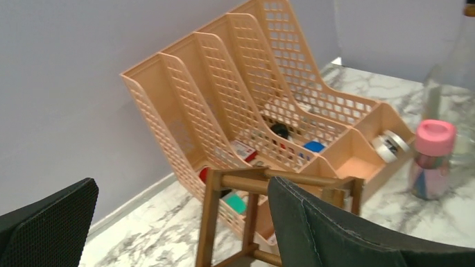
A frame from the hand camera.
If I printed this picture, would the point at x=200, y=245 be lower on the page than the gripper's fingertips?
yes
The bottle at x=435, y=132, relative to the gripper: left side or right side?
right
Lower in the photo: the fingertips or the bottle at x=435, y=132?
the fingertips
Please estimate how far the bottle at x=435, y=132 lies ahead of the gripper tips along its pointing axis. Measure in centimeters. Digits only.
17
